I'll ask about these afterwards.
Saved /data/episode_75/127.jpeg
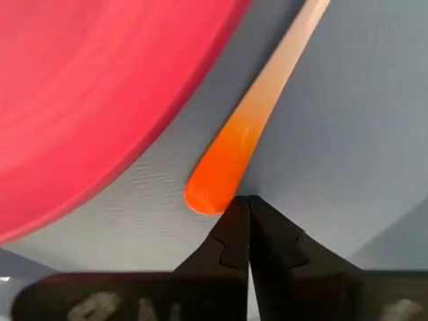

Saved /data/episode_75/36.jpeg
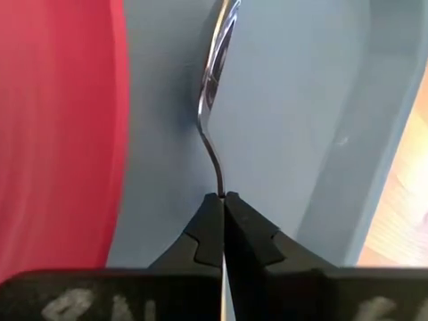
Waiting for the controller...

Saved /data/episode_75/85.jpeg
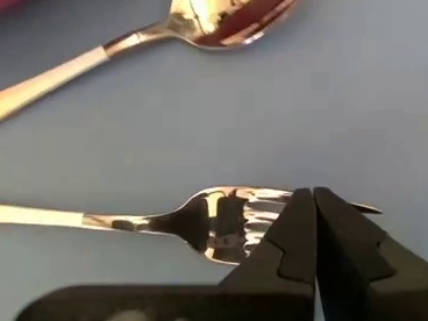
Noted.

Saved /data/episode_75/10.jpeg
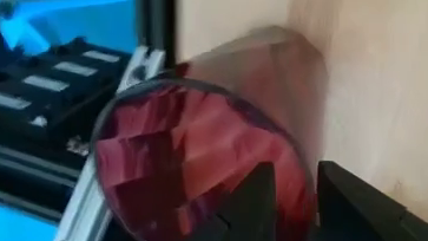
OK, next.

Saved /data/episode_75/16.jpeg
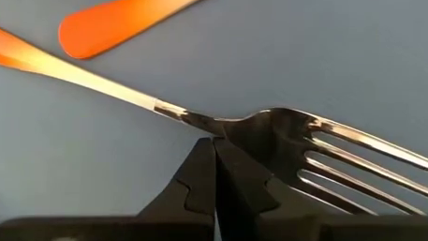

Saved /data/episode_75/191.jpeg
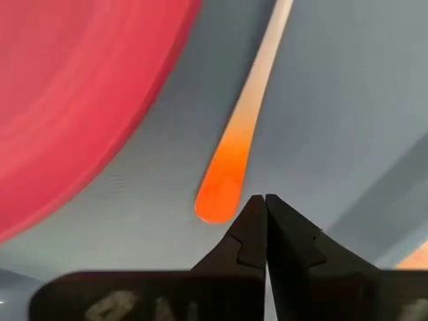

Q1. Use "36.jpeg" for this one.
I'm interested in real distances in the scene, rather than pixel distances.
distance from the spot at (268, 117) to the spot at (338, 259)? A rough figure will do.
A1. Around 91mm.

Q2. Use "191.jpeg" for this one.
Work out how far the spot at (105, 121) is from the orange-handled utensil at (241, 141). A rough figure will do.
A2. Around 53mm.

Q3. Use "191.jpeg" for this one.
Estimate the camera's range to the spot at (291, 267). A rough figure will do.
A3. Around 69mm.

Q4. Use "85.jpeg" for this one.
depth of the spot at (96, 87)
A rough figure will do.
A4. Around 135mm.

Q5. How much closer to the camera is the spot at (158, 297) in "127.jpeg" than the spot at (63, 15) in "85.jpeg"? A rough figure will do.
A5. 102mm.

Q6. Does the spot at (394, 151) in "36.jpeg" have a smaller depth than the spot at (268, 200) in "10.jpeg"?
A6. No.

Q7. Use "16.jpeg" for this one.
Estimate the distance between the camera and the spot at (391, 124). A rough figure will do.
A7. Around 122mm.

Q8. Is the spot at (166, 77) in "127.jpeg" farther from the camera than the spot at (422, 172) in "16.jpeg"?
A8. No.

